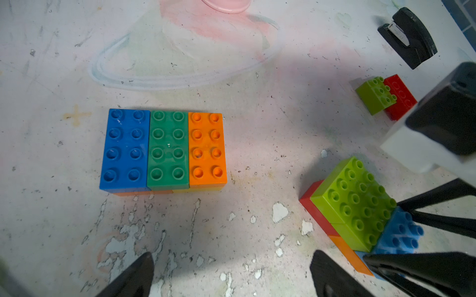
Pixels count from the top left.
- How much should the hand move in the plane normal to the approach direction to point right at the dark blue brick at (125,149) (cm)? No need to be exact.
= left by 9; up by 3
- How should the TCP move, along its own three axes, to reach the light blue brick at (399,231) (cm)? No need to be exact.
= right by 15; down by 4; forward by 4
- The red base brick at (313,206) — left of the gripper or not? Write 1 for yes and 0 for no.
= 0
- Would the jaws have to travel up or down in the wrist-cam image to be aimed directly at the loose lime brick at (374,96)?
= up
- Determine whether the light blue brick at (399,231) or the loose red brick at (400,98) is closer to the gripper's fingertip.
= light blue brick
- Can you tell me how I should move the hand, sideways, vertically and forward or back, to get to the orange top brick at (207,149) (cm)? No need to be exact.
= left by 2; up by 3; forward by 7
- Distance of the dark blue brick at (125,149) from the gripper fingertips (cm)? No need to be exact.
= 11
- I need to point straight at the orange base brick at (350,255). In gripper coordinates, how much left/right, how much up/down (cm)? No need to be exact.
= right by 12; down by 7
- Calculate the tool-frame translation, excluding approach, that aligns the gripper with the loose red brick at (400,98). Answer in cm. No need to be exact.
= right by 26; up by 5
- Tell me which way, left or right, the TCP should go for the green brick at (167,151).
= left
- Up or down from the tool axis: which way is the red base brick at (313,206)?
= down
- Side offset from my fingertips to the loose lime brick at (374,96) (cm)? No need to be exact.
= right by 21
